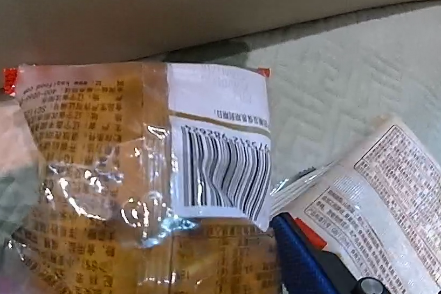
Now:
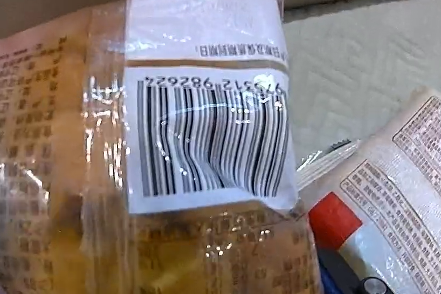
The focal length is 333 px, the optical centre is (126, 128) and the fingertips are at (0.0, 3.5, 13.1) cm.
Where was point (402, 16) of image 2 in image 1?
[380, 35]
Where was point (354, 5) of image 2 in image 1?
[333, 24]
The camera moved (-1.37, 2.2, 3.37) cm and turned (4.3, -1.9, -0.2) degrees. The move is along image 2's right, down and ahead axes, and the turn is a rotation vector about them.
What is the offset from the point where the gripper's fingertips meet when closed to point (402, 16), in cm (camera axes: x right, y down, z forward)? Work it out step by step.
In image 1: (380, 35)
Lens distortion: too large to triangulate
Depth by eye ~ 15.0 cm
Right of the camera ~ 17.9 cm
Down from the camera ~ -7.2 cm
Offset = (right, down, depth) - fingertips = (17.9, -7.2, 15.0) - (0.0, 3.5, 13.1) = (17.9, -10.7, 1.9) cm
Would closing now pinch that exact spot? no
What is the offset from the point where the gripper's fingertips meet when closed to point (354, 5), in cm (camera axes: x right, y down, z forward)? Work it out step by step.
In image 1: (333, 24)
Lens distortion: too large to triangulate
Depth by eye ~ 16.1 cm
Right of the camera ~ 14.2 cm
Down from the camera ~ -7.7 cm
Offset = (right, down, depth) - fingertips = (14.2, -7.7, 16.1) - (0.0, 3.5, 13.1) = (14.2, -11.2, 3.0) cm
Would closing now pinch that exact spot? no
